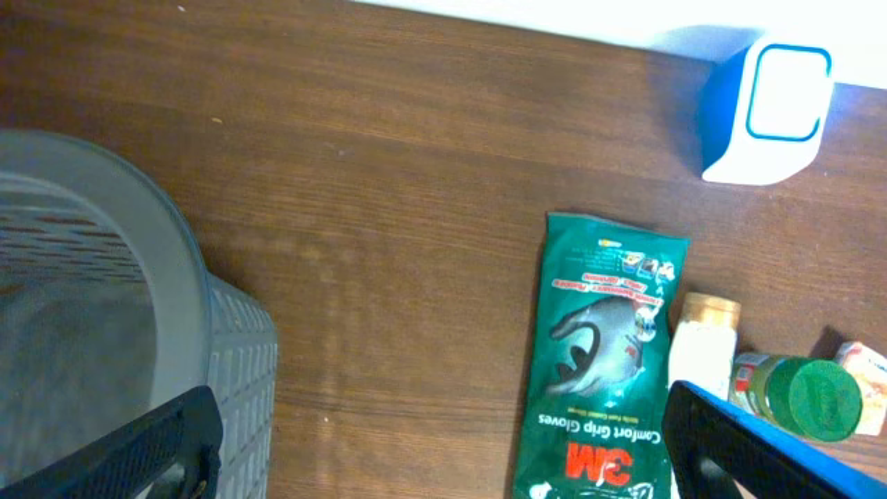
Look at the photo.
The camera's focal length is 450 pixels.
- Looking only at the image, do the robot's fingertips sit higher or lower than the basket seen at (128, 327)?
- lower
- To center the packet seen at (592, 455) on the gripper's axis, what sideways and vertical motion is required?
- right by 0.133 meters, down by 0.271 meters
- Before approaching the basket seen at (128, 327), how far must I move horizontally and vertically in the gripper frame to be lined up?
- left by 0.282 meters, down by 0.164 meters
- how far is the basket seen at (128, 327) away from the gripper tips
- 0.414 meters
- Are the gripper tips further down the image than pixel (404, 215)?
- yes
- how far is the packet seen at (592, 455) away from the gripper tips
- 0.369 meters
